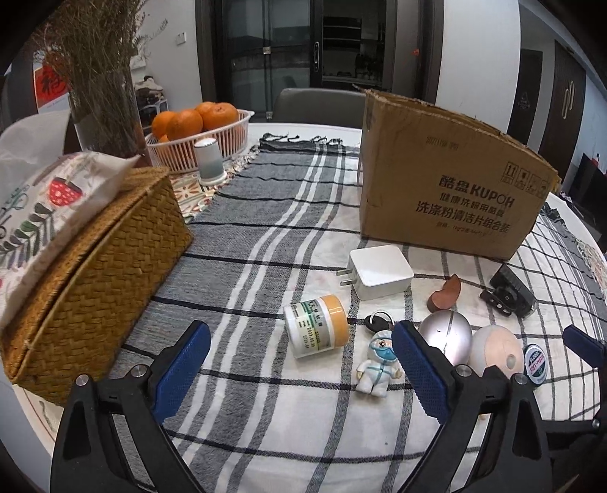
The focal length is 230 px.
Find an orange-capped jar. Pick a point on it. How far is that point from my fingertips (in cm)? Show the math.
Where the fingertips would meet: pixel (300, 318), depth ≈ 13.1 cm
Orange-capped jar: pixel (317, 332), depth ≈ 14.7 cm
Ahead = object depth - fingertip depth = 14.7 - 13.1 = 1.6 cm
Right of the fingertips ≈ 1.1 cm
Down from the fingertips ≈ 1.4 cm
Total distance = √(ahead² + right² + down²) = √(1.6² + 1.1² + 1.4²) = 2.4 cm
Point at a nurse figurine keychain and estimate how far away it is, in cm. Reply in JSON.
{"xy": [378, 358], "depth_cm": 14.6}
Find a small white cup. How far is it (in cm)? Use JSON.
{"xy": [209, 161], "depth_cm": 33.0}
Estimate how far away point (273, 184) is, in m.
0.346
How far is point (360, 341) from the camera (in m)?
0.176
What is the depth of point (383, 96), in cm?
24.7
